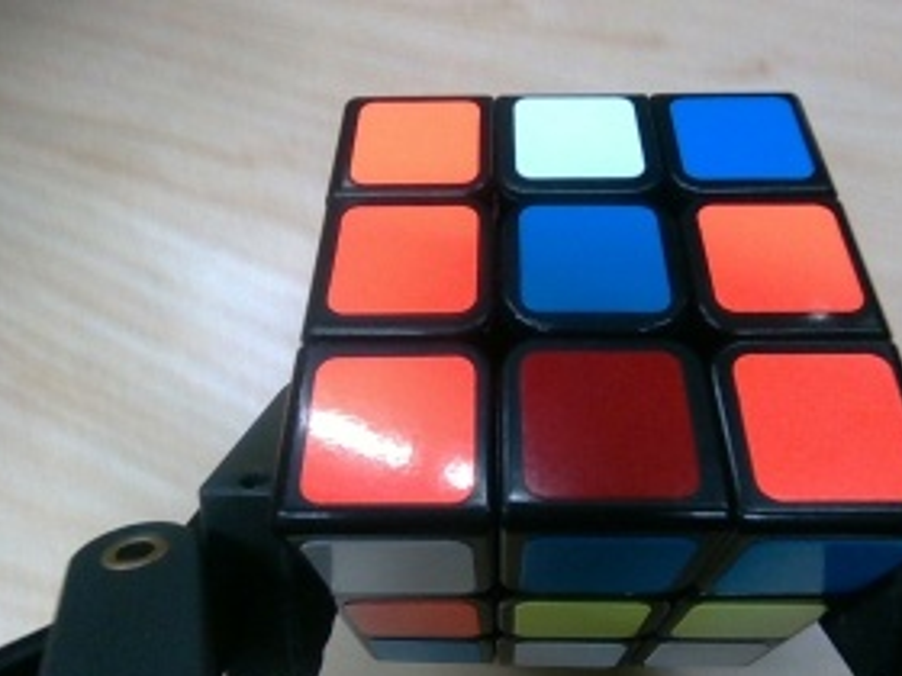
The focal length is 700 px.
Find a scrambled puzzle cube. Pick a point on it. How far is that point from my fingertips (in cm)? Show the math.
Where the fingertips would meet: at (547, 426), depth ≈ 11.2 cm
Scrambled puzzle cube: at (610, 458), depth ≈ 5.3 cm
Forward = object depth − fingertip depth = 5.3 − 11.2 = -5.9 cm
Right of the fingertips ≈ 0.0 cm
Down from the fingertips ≈ -0.1 cm
Distance = √(forward² + right² + down²) = √((-5.9)² + 0.0² + (-0.1)²) = 5.9 cm
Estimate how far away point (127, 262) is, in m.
0.17
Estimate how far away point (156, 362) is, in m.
0.16
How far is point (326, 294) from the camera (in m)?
0.06
